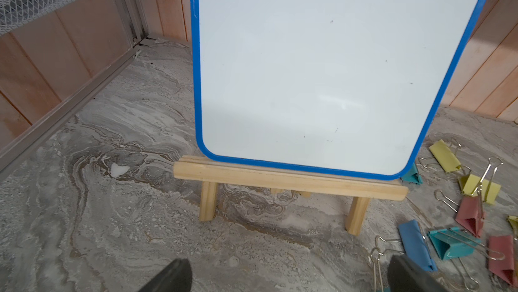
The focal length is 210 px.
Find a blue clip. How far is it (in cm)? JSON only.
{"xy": [450, 241], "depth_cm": 26.4}
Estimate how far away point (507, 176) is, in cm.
37.9
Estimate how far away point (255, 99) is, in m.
0.174
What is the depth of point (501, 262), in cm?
26.4
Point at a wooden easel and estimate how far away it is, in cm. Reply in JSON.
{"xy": [196, 168], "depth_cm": 18.4}
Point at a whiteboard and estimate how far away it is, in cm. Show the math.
Location: (331, 38)
Edge pixels: (193, 66), (454, 66)
Apparent size = 454 - 193 = 261 px
Physical size ≈ 20.5 cm
Distance from the camera = focal length · physical size / apparent size = 210 · 20.5 / 261 = 16.5 cm
